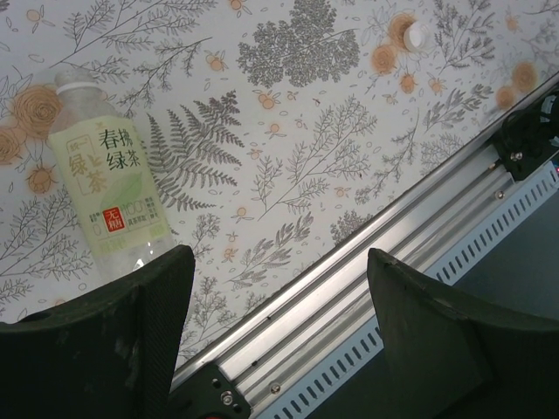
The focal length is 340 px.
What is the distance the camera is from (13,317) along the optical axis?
11.21 inches

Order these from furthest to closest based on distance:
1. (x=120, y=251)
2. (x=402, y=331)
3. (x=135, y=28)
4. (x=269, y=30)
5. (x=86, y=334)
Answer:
(x=269, y=30) → (x=135, y=28) → (x=120, y=251) → (x=402, y=331) → (x=86, y=334)

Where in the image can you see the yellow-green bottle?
[110, 183]

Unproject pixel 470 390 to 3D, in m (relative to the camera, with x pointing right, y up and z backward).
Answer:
(0.038, -0.035, -0.066)

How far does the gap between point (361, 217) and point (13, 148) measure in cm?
32.7

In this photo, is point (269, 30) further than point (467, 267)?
No

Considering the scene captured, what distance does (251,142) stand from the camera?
0.33 metres

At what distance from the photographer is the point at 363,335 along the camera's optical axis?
38.1 centimetres

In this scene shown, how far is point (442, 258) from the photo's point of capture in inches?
15.96

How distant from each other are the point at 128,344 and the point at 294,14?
0.34m

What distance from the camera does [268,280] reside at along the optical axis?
34.6 centimetres

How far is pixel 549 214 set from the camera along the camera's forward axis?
454mm

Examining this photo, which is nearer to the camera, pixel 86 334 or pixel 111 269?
pixel 86 334

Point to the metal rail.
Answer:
[351, 267]

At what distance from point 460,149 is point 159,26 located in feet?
1.16

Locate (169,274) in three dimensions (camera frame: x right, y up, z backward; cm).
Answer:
(-3.7, -2.2, -11.9)

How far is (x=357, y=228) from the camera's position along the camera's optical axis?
0.37m

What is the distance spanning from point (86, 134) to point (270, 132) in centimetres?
16.3

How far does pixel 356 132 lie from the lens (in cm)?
36.5
